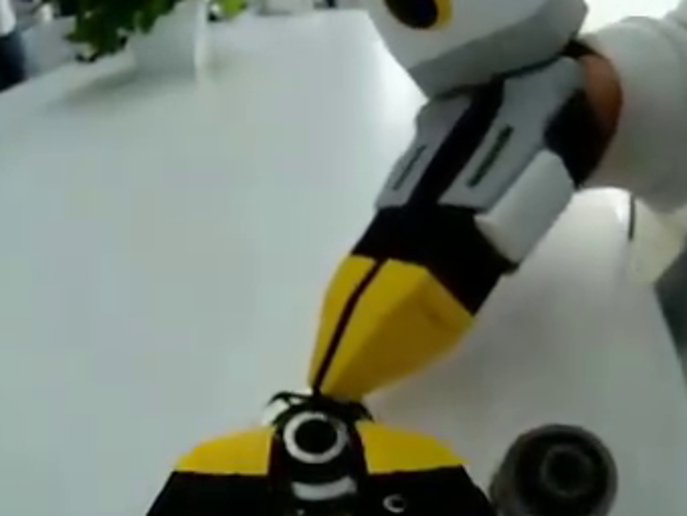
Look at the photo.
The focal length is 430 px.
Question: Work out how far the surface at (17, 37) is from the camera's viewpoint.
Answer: Maybe 120.6 centimetres.

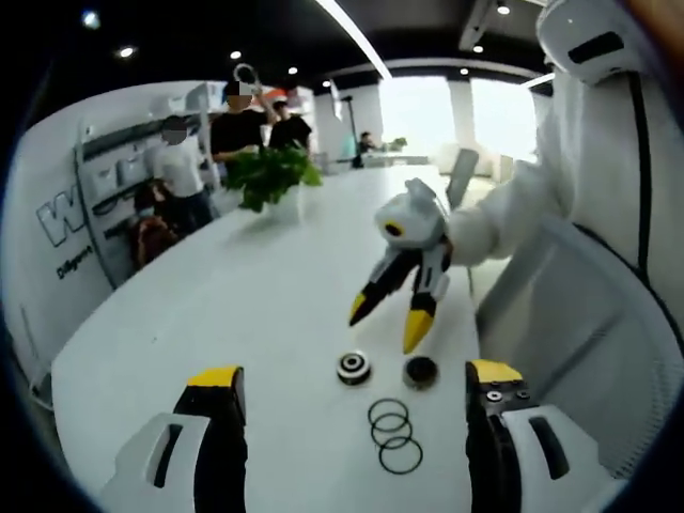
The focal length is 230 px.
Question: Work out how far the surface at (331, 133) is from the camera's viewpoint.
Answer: Maybe 451.1 centimetres.

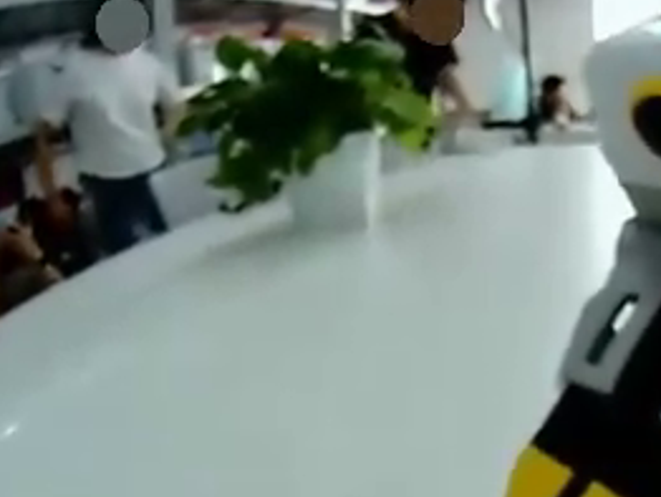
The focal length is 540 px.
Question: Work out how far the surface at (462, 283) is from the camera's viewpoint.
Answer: Maybe 42.4 centimetres.

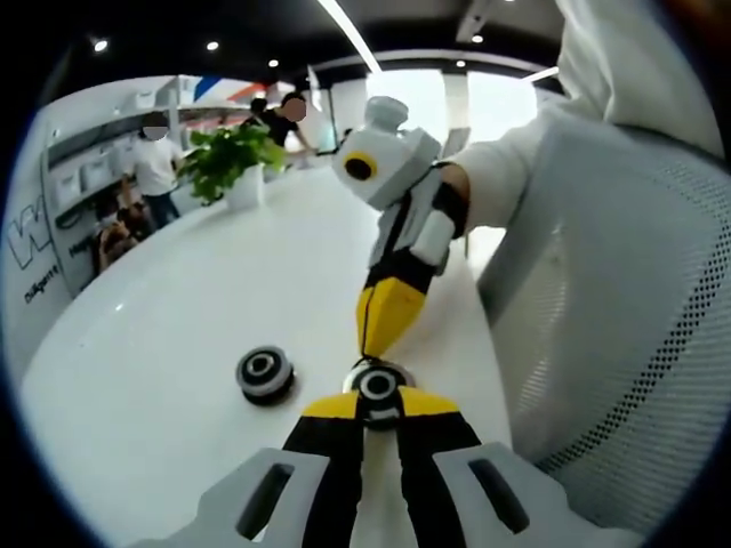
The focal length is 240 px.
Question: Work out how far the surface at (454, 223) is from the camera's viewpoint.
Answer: Maybe 15.2 centimetres.

